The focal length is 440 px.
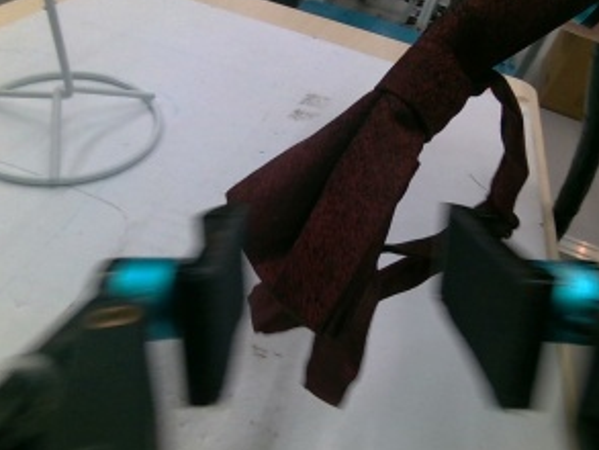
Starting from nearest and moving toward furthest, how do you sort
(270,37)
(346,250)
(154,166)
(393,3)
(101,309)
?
(101,309) → (346,250) → (154,166) → (270,37) → (393,3)

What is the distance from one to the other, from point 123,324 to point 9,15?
50.8 centimetres

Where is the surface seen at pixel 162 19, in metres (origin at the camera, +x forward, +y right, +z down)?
(0.462, -0.145, -0.218)

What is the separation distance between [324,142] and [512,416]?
19.8 centimetres

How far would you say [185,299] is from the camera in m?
0.074

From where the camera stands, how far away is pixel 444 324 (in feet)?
0.864

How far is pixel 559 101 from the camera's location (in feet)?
5.777

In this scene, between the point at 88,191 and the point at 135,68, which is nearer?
the point at 88,191

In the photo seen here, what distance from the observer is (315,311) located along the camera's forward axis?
0.345ft

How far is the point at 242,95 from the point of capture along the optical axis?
39.0 cm

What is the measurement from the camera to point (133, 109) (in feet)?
1.149

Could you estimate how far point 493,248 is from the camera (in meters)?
0.083

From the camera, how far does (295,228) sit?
0.383ft

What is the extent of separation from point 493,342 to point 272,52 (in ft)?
1.411

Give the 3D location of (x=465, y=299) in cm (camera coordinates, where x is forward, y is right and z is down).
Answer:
(9.0, 3.4, 1.5)

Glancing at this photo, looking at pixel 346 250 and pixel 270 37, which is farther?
pixel 270 37

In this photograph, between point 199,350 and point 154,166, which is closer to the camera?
point 199,350

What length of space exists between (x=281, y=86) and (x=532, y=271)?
0.368m

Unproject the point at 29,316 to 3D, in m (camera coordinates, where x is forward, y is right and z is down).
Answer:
(0.222, -0.136, 0.046)

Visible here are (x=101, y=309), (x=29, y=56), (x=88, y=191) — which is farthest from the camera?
(x=29, y=56)

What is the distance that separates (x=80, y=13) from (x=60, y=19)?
2.3 cm

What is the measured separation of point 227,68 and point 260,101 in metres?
0.059

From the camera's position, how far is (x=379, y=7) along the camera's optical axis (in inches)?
82.98
